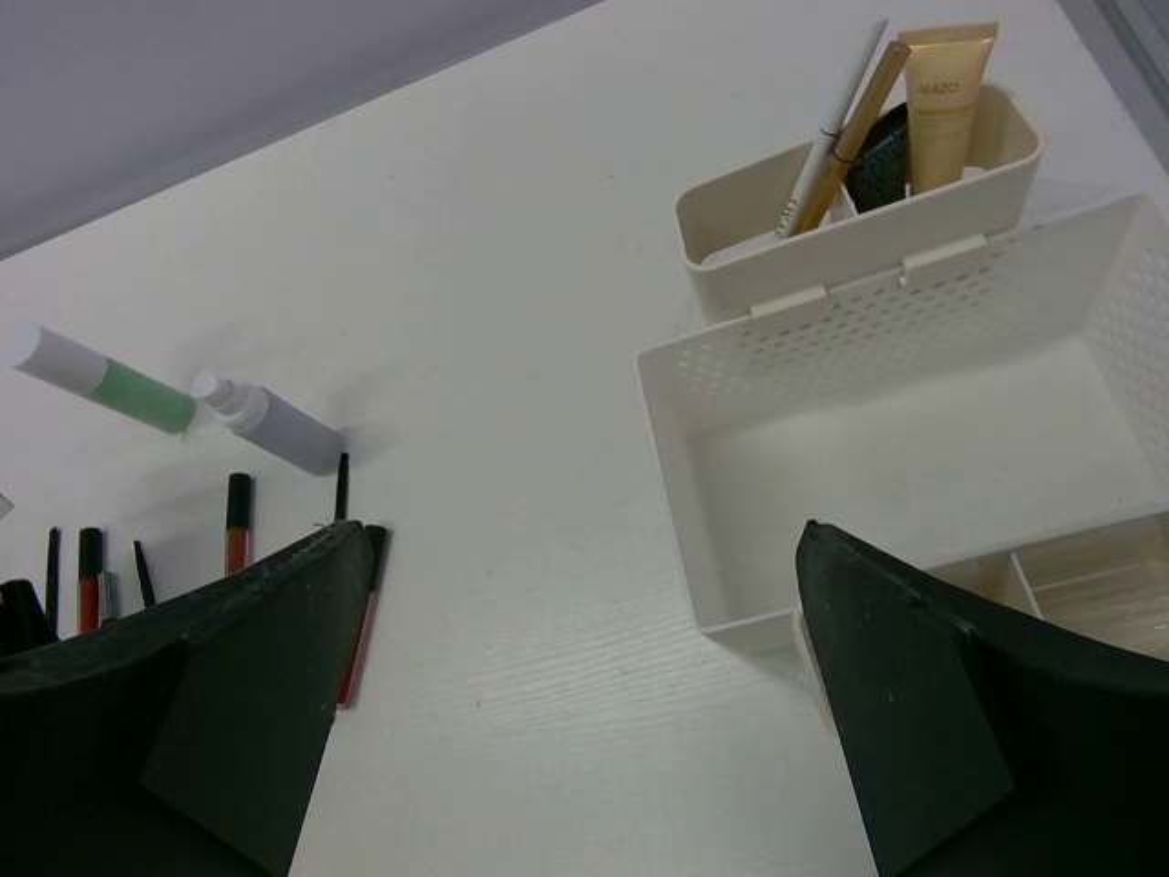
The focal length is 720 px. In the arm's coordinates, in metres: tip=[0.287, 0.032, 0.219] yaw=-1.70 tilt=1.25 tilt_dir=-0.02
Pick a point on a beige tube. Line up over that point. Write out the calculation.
Beige tube: at (945, 101)
Where the gripper would land: (694, 614)
Gap right in the picture ≈ 0.106 m
Gap up in the picture ≈ 0.163 m
Picture right, in the arm's axes = (cos(yaw), sin(yaw)) = (cos(-1.70), sin(-1.70)) = (-0.129, -0.992)
Picture up, in the arm's axes = (-sin(yaw), cos(yaw)) = (0.992, -0.129)
Move = gap right · picture right + gap up · picture up = 0.106 · (-0.129, -0.992) + 0.163 · (0.992, -0.129) = (0.148, -0.126) m
New position = tip + move = (0.287, 0.032) + (0.148, -0.126) = (0.435, -0.094) m
Distance to move = √(0.148² + (-0.126)²) = 0.194 m
Lined up already (within 0.02 m)? 0.194 ≥ 0.02, so no
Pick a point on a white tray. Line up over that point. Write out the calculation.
White tray: at (731, 357)
Where the gripper would land: (694, 614)
Gap right in the picture ≈ 0.018 m
Gap up in the picture ≈ 0.113 m
Picture right, in the arm's axes = (cos(yaw), sin(yaw)) = (cos(-1.70), sin(-1.70)) = (-0.129, -0.992)
Picture up, in the arm's axes = (-sin(yaw), cos(yaw)) = (0.992, -0.129)
Move = gap right · picture right + gap up · picture up = 0.018 · (-0.129, -0.992) + 0.113 · (0.992, -0.129) = (0.110, -0.032) m
New position = tip + move = (0.287, 0.032) + (0.110, -0.032) = (0.397, 0.000) m
Distance to move = √(0.110² + (-0.032)²) = 0.115 m
Lined up already (within 0.02 m)? 0.115 ≥ 0.02, so no
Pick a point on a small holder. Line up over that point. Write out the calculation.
Small holder: at (731, 229)
Where the gripper would land: (694, 614)
Gap right in the picture ≈ 0.026 m
Gap up in the picture ≈ 0.159 m
Picture right, in the arm's axes = (cos(yaw), sin(yaw)) = (cos(-1.70), sin(-1.70)) = (-0.129, -0.992)
Picture up, in the arm's axes = (-sin(yaw), cos(yaw)) = (0.992, -0.129)
Move = gap right · picture right + gap up · picture up = 0.026 · (-0.129, -0.992) + 0.159 · (0.992, -0.129) = (0.154, -0.046) m
New position = tip + move = (0.287, 0.032) + (0.154, -0.046) = (0.441, -0.014) m
Distance to move = √(0.154² + (-0.046)²) = 0.161 m
Lined up already (within 0.02 m)? 0.161 ≥ 0.02, so no
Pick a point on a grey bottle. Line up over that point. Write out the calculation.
Grey bottle: at (274, 422)
Where the gripper would land: (694, 614)
Gap right in the picture ≈ -0.241 m
Gap up in the picture ≈ 0.122 m
Picture right, in the arm's axes = (cos(yaw), sin(yaw)) = (cos(-1.70), sin(-1.70)) = (-0.129, -0.992)
Picture up, in the arm's axes = (-sin(yaw), cos(yaw)) = (0.992, -0.129)
Move = gap right · picture right + gap up · picture up = -0.241 · (-0.129, -0.992) + 0.122 · (0.992, -0.129) = (0.152, 0.223) m
New position = tip + move = (0.287, 0.032) + (0.152, 0.223) = (0.439, 0.255) m
Distance to move = √(0.152² + 0.223²) = 0.270 m
Lined up already (within 0.02 m)? 0.270 ≥ 0.02, so no
